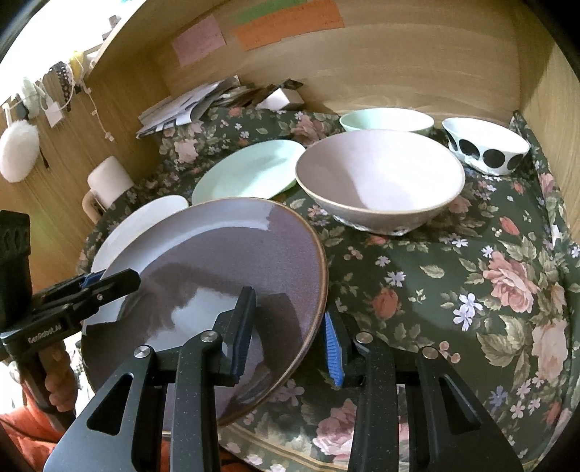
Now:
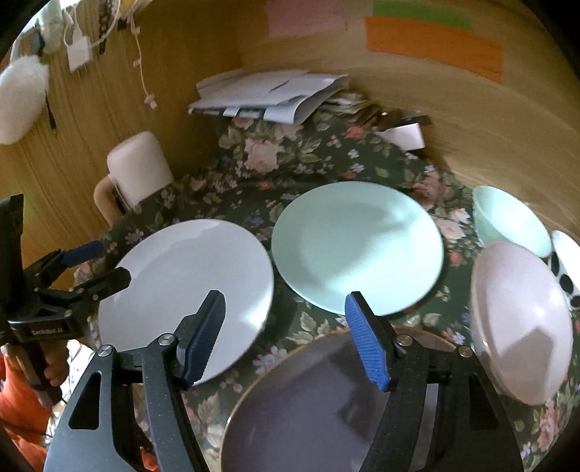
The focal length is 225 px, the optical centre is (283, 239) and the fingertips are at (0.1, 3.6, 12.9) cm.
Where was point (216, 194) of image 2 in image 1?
[166, 188]
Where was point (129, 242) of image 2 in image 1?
[110, 231]
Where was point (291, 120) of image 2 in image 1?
[189, 119]
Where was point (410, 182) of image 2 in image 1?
[286, 129]
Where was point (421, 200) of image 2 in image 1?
[304, 140]
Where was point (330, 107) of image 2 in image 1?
[219, 102]
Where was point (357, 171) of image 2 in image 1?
[246, 137]
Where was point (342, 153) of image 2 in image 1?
[231, 128]
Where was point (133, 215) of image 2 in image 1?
[110, 212]
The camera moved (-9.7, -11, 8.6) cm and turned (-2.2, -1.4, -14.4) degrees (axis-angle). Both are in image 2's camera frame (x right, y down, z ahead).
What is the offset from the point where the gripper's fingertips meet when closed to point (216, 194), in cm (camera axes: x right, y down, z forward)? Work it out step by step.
Match in image 1: (166, 188)
Lens distortion: too large to triangulate
Depth ≈ 33.1 cm
Right of the camera ≈ -10.3 cm
Down from the camera ≈ -7.0 cm
Offset = (right, down, depth) - fingertips = (-10.3, -7.0, 33.1) - (0.1, 3.6, 12.9) = (-10.4, -10.6, 20.2) cm
Between the fingers? no
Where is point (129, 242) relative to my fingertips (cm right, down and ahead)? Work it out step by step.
Match in image 1: (110, 231)
Lens distortion: too large to triangulate
Depth ≈ 24.7 cm
Right of the camera ≈ -20.3 cm
Down from the camera ≈ 0.4 cm
Offset = (right, down, depth) - fingertips = (-20.3, 0.4, 24.7) - (0.1, 3.6, 12.9) = (-20.4, -3.2, 11.8) cm
Between the fingers? no
